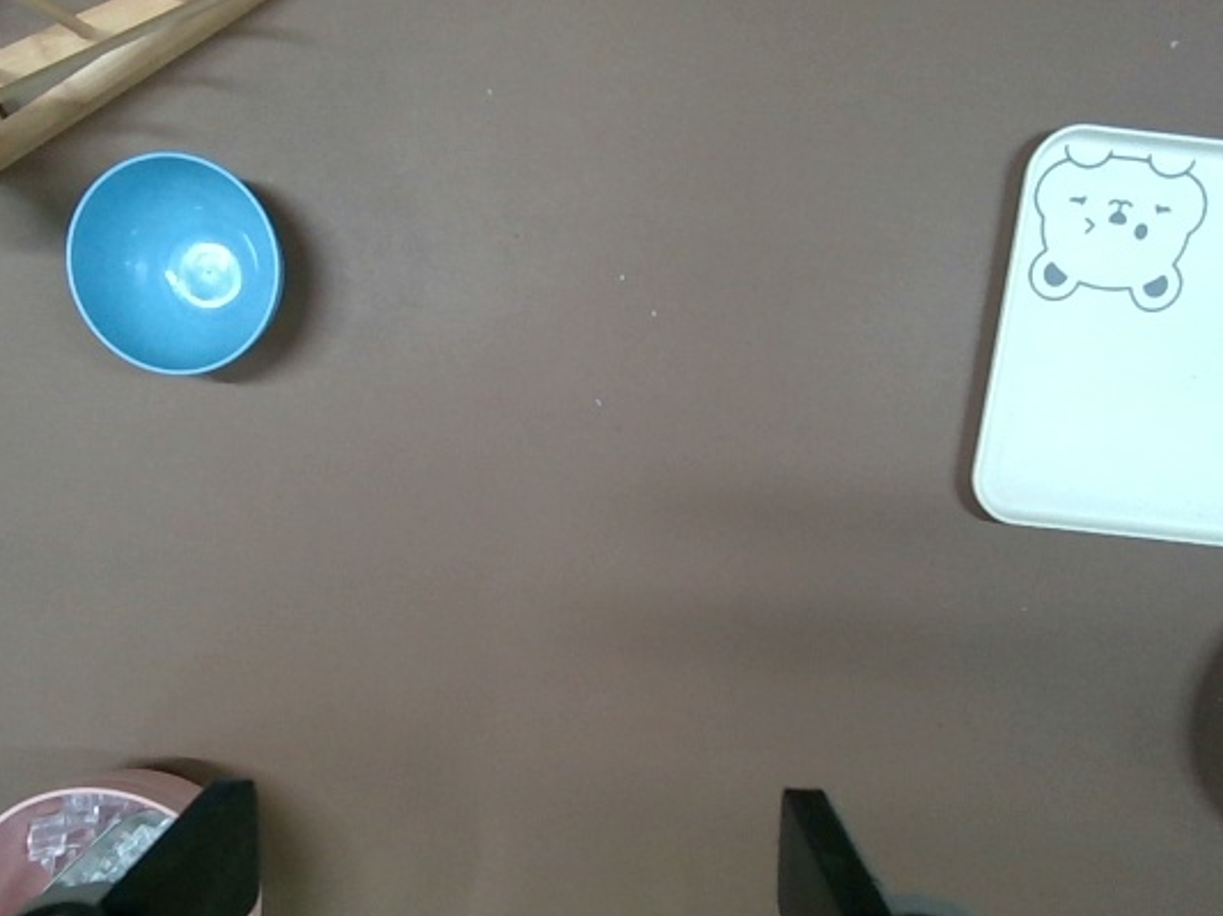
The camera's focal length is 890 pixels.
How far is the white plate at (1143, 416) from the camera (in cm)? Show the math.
True size: about 26.9 cm
Edge pixels: (1135, 536), (1178, 136)
Size in the image = sqrt((1178 - 1135)^2 + (536 - 136)^2) = 402 px
Depth = focal length * true size / size in the image = 890 * 26.9 / 402 = 59.6 cm
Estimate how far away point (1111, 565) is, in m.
0.631
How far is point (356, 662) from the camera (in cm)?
64.5
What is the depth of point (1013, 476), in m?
0.619
